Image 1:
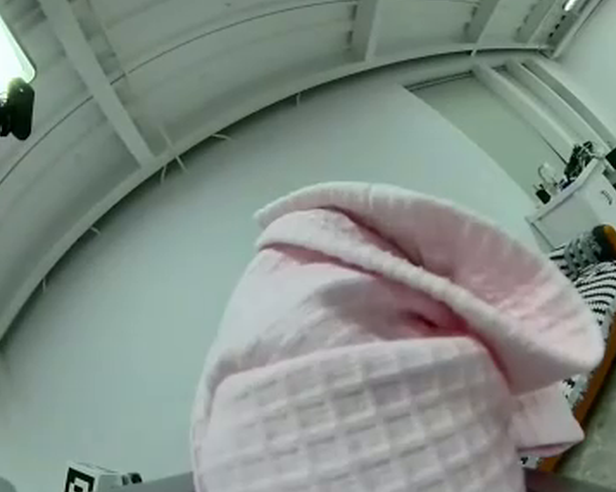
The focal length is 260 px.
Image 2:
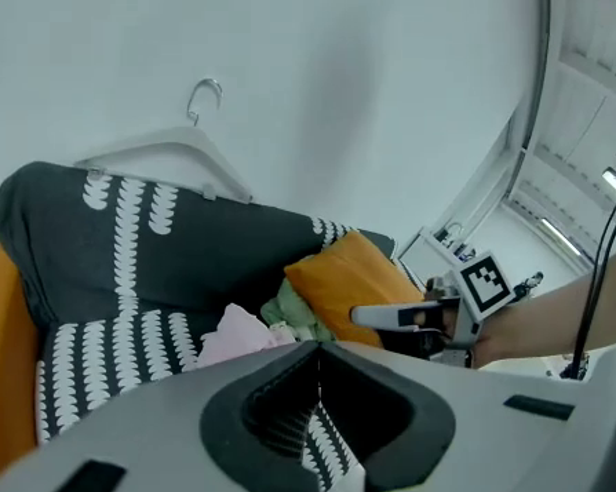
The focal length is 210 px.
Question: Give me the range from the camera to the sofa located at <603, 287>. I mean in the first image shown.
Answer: Around 0.69 metres.

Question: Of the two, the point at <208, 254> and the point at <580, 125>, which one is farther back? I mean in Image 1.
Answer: The point at <580, 125>.

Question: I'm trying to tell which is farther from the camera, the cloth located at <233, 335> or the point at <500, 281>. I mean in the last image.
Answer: The cloth located at <233, 335>.

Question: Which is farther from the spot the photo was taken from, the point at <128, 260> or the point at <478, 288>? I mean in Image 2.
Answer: The point at <128, 260>.

